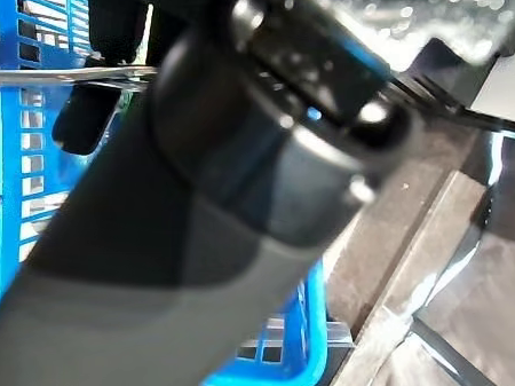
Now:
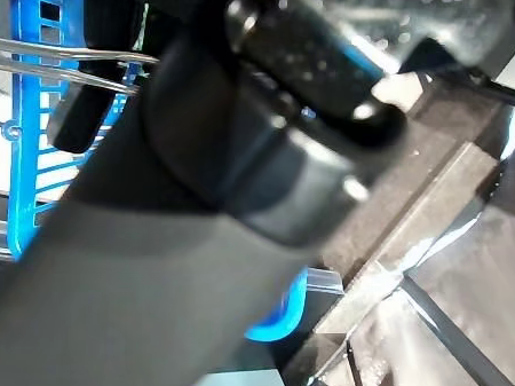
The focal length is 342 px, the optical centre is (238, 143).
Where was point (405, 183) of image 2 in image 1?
[400, 219]
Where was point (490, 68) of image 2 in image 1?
[463, 97]
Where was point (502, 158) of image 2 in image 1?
[490, 184]
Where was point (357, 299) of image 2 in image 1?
[369, 350]
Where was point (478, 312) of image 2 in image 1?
[497, 350]
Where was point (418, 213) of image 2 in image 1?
[417, 248]
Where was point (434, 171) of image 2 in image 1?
[426, 203]
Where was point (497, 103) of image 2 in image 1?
[475, 130]
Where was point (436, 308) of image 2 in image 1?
[452, 351]
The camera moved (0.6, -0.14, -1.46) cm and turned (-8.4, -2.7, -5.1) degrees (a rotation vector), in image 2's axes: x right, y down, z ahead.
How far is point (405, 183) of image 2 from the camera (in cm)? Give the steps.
Match in image 1: (400, 219)
Lens distortion: small
With the camera's turn undone = (400, 219) rotated by (8.4, 2.7, 5.1) degrees = (411, 184)
Shift in x = 411 − 405 = 6 px, too small to triangulate
Estimated depth ≈ 80.4 cm
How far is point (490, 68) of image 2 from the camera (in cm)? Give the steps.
Match in image 1: (463, 97)
Lens distortion: small
With the camera's turn undone = (463, 97) rotated by (8.4, 2.7, 5.1) degrees = (499, 65)
Shift in x = 499 − 490 = 9 px, too small to triangulate
Estimated depth ≈ 63.5 cm
